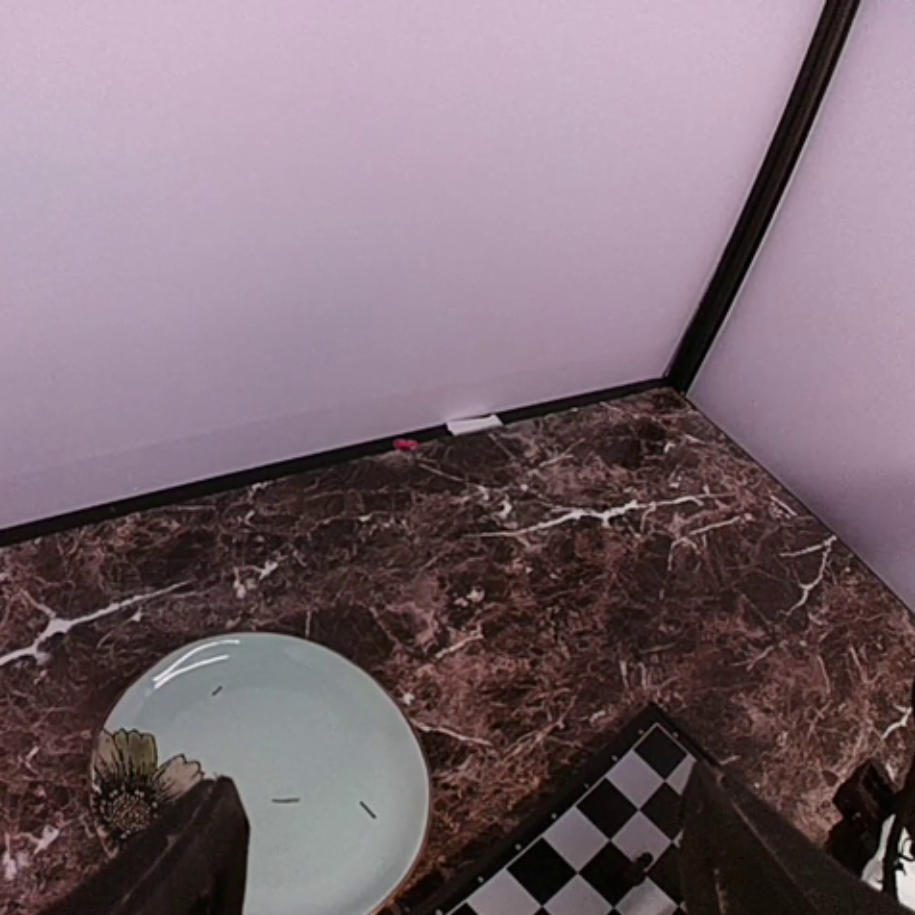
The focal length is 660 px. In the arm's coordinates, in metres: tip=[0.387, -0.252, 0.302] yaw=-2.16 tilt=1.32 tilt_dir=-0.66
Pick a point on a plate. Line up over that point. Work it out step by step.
Plate: at (293, 741)
Where the gripper would land: below the picture
Gap right in the picture ≈ -0.033 m
Gap up in the picture ≈ 0.146 m
Picture right, in the arm's axes = (cos(yaw), sin(yaw)) = (cos(-2.16), sin(-2.16)) = (-0.556, -0.831)
Picture up, in the arm's axes = (-sin(yaw), cos(yaw)) = (0.831, -0.556)
Move = gap right * picture right + gap up * picture up = -0.033 * (-0.556, -0.831) + 0.146 * (0.831, -0.556) = (0.140, -0.054) m
Target = tip + move = (0.387, -0.252) + (0.140, -0.054) = (0.527, -0.306) m
Distance to move = sqrt(0.140^2 + (-0.054)^2) = 0.150 m
Lined up already (within 0.02 m)? 0.150 >= 0.02, so no
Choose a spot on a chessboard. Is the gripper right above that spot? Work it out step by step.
Chessboard: at (619, 856)
Where the gripper would land: below the picture
Gap right in the picture ≈ 0.169 m
Gap up in the picture ≈ 0.082 m
Picture right, in the arm's axes = (cos(yaw), sin(yaw)) = (cos(-2.16), sin(-2.16)) = (-0.556, -0.831)
Picture up, in the arm's axes = (-sin(yaw), cos(yaw)) = (0.831, -0.556)
Move = gap right * picture right + gap up * picture up = 0.169 * (-0.556, -0.831) + 0.082 * (0.831, -0.556) = (-0.026, -0.186) m
Target = tip + move = (0.387, -0.252) + (-0.026, -0.186) = (0.361, -0.438) m
Distance to move = sqrt((-0.026)^2 + (-0.186)^2) = 0.188 m
Lined up (within 0.02 m)? 0.188 >= 0.02, so no
